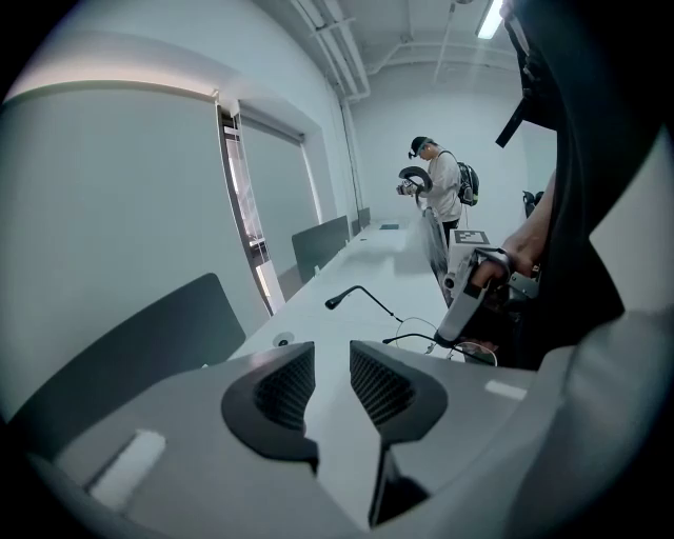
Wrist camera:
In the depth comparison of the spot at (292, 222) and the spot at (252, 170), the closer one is the spot at (252, 170).
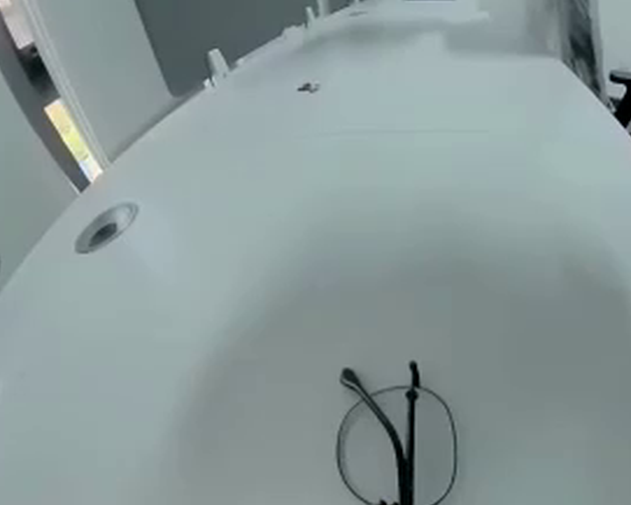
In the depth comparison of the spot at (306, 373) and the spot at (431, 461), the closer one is the spot at (431, 461).
